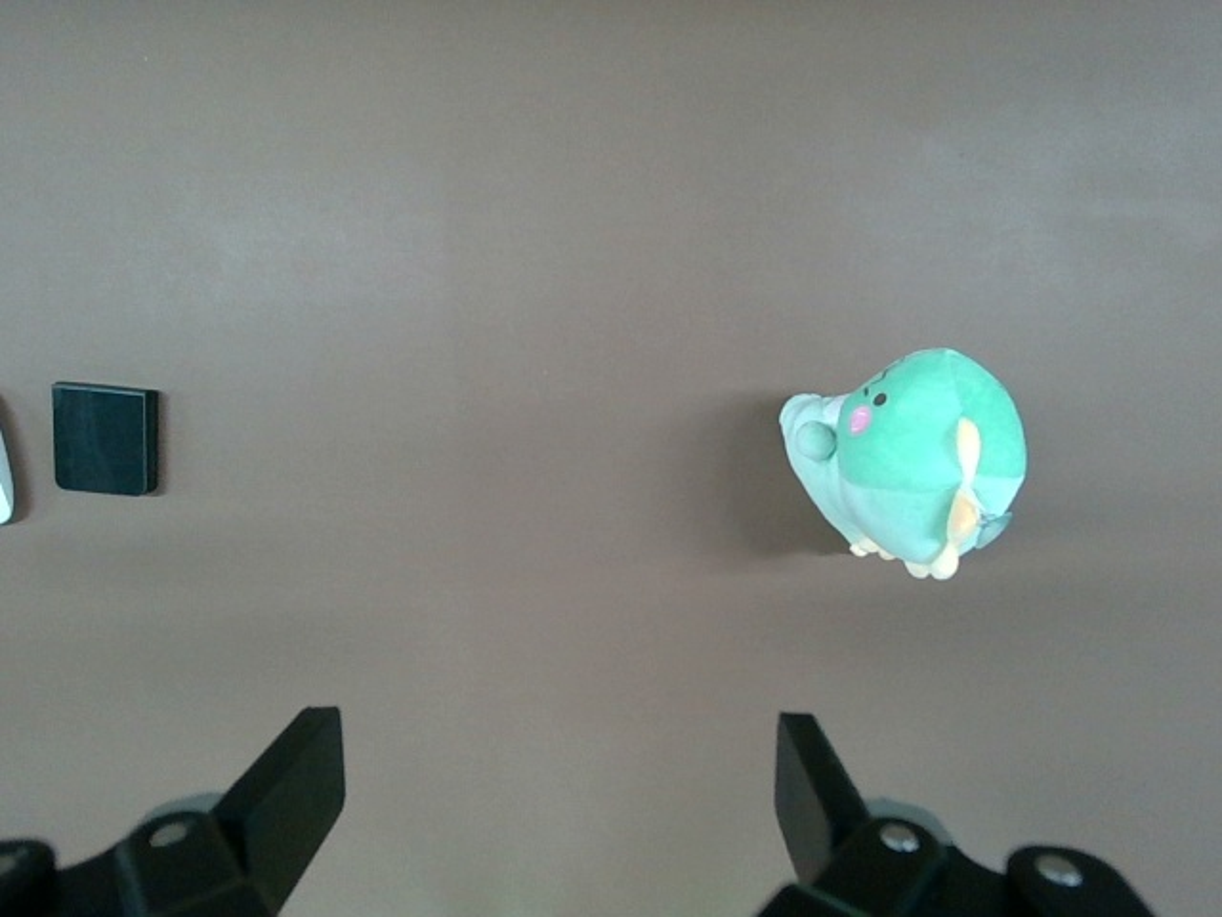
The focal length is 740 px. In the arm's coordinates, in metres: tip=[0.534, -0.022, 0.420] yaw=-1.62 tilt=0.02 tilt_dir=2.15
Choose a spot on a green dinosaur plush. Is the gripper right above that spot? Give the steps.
Green dinosaur plush: at (913, 459)
Going straight down, the gripper lands at: (607, 467)
Gap right in the image ≈ 0.172 m
Gap up in the image ≈ 0.027 m
Image right, in the arm's axes = (cos(yaw), sin(yaw)) = (cos(-1.62), sin(-1.62)) = (-0.049, -0.999)
Image up, in the arm's axes = (-sin(yaw), cos(yaw)) = (0.999, -0.049)
Move = gap right · image right + gap up · image up = 0.172 · (-0.049, -0.999) + 0.027 · (0.999, -0.049) = (0.019, -0.173) m
Goal = tip + move = (0.534, -0.022) + (0.019, -0.173) = (0.553, -0.195) m
Distance to move = √(0.019² + (-0.173)²) = 0.174 m
Lined up (within 0.02 m)? 0.174 ≥ 0.02, so no
